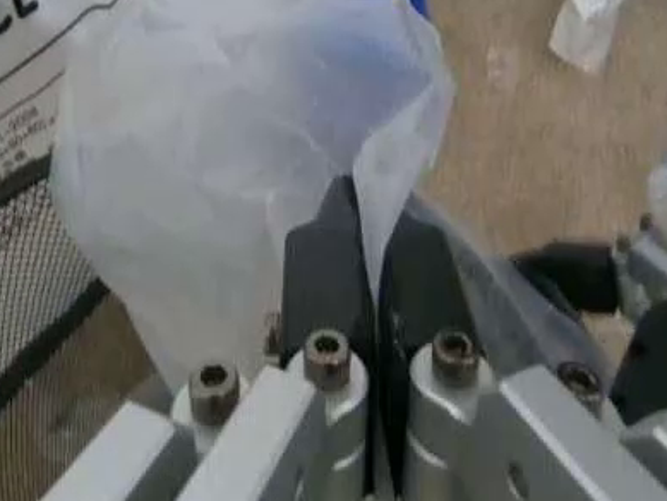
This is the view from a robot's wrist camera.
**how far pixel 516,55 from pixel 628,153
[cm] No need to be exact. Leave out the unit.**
15

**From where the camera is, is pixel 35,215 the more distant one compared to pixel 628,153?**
no

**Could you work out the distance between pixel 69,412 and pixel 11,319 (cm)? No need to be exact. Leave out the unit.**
15

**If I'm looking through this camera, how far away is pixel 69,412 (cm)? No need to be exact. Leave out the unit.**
53

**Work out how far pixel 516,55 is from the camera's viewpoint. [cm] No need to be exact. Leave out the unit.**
67

